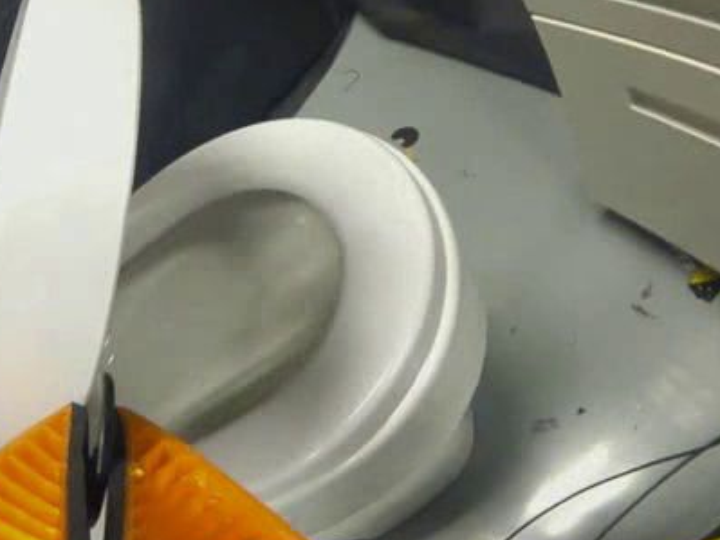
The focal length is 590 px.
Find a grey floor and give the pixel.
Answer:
(558, 340)

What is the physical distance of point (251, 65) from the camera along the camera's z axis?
1042mm

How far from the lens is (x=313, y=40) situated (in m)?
1.108

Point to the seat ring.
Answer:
[396,286]

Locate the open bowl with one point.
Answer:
(224,304)

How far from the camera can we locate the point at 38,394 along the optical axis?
119 mm

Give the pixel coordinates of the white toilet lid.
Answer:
(44, 195)

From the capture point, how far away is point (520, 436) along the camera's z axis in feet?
2.193

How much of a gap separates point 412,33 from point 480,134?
309 millimetres

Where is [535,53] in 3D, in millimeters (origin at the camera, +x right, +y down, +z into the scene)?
(329, -386, 928)

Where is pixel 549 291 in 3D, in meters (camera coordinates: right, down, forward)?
(0.250, 0.040, 0.743)

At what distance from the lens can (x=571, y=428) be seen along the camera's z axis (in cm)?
64.4

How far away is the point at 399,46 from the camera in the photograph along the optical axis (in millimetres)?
1122

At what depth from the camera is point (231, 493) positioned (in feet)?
0.354

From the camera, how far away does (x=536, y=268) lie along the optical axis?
2.519ft
